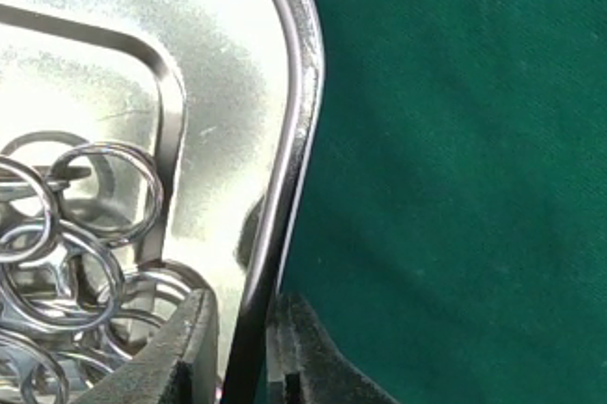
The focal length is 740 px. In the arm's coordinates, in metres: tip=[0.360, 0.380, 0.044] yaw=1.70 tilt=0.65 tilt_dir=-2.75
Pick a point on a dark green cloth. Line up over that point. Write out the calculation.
Dark green cloth: at (585, 203)
Going straight down, the gripper lands at: (253, 289)
Error right in the image: about 0.068 m
Error up in the image: about 0.019 m
Image right, in the arm's axes = (cos(yaw), sin(yaw)) = (cos(1.70), sin(1.70)) = (-0.129, 0.992)
Image up, in the arm's axes = (-sin(yaw), cos(yaw)) = (-0.992, -0.129)
Move = error right * image right + error up * image up = 0.068 * (-0.129, 0.992) + 0.019 * (-0.992, -0.129) = (-0.028, 0.065) m
New position = tip + move = (0.360, 0.380) + (-0.028, 0.065) = (0.332, 0.445) m
Length of the move = sqrt((-0.028)^2 + 0.065^2) = 0.071 m
Lined up already (within 0.02 m)? 0.071 >= 0.02, so no
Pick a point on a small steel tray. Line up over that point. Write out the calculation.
Small steel tray: at (172, 43)
Going straight down, the gripper lands at: (253, 289)
Error right in the image: about -0.018 m
Error up in the image: about 0.052 m
Image right, in the arm's axes = (cos(yaw), sin(yaw)) = (cos(1.70), sin(1.70)) = (-0.129, 0.992)
Image up, in the arm's axes = (-sin(yaw), cos(yaw)) = (-0.992, -0.129)
Move = error right * image right + error up * image up = -0.018 * (-0.129, 0.992) + 0.052 * (-0.992, -0.129) = (-0.049, -0.025) m
New position = tip + move = (0.360, 0.380) + (-0.049, -0.025) = (0.311, 0.355) m
Length of the move = sqrt((-0.049)^2 + (-0.025)^2) = 0.055 m
Lined up already (within 0.02 m)? 0.055 >= 0.02, so no
